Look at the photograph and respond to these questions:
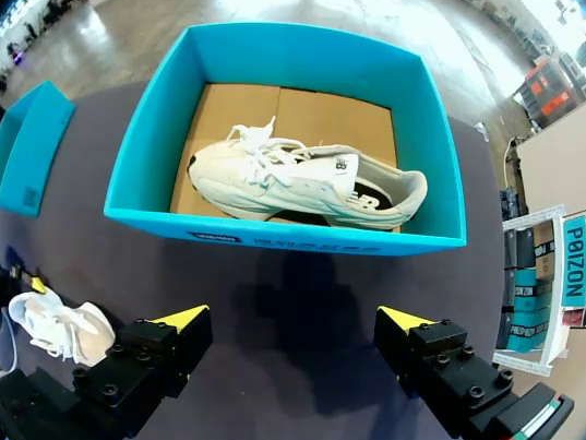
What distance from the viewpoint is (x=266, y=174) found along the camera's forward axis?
22.9cm

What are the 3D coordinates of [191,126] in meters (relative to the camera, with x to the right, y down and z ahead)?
(-0.170, -0.158, 0.336)

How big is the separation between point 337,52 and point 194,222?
0.317 m

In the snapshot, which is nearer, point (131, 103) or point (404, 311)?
point (404, 311)

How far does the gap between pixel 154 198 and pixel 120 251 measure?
130mm

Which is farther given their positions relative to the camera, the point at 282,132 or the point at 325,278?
the point at 282,132

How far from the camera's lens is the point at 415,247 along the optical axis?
21.5cm

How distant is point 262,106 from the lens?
35.4cm

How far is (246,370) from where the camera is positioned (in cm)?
27.3

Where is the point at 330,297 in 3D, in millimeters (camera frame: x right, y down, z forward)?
(52, 108, 306)

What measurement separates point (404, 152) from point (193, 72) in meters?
0.368

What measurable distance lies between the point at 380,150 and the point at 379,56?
0.530 ft

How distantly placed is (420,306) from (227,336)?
0.302 meters

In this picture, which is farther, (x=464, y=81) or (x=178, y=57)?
(x=464, y=81)

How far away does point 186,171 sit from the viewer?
0.320 m

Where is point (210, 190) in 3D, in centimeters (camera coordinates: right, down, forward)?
(-10.0, -3.6, 26.2)

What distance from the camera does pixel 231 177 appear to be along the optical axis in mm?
251

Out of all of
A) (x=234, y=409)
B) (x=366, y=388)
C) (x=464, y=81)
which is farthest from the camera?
(x=464, y=81)

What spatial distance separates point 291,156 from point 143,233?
0.829 ft

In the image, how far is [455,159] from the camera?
8.46 inches

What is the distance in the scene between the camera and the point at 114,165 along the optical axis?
0.319 m

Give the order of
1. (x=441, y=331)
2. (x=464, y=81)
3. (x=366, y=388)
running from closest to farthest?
(x=441, y=331) < (x=366, y=388) < (x=464, y=81)

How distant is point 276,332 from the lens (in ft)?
0.951
